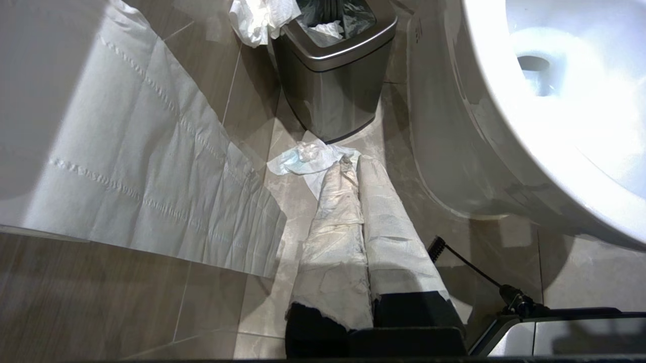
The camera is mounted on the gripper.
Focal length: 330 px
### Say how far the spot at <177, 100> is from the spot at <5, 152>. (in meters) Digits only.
0.096

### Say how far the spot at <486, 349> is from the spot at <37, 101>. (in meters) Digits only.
0.514

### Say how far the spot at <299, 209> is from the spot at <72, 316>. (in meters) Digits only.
0.545

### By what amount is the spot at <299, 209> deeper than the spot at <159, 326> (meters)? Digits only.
0.391

